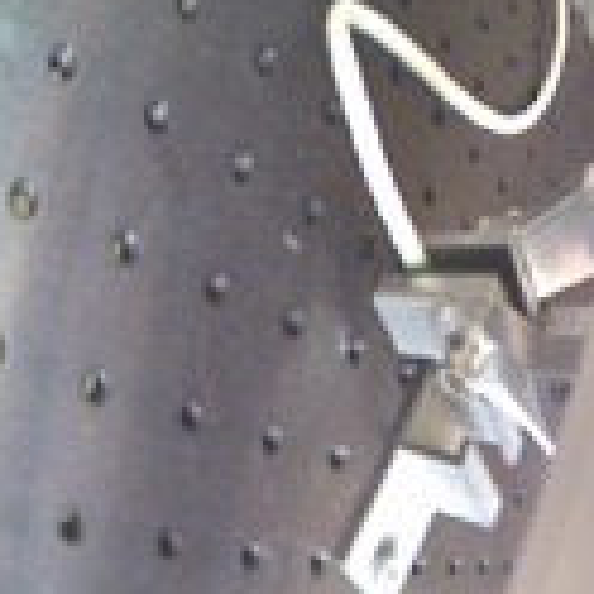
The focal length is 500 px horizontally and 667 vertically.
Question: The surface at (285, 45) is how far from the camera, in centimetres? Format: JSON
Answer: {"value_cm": 13.6}

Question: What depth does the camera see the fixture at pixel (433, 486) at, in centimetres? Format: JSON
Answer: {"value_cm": 16.1}

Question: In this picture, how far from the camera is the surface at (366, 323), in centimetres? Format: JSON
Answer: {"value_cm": 15.4}

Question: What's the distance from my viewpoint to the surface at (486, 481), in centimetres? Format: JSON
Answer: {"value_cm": 14.8}

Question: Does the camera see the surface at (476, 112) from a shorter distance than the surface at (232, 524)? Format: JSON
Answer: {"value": false}

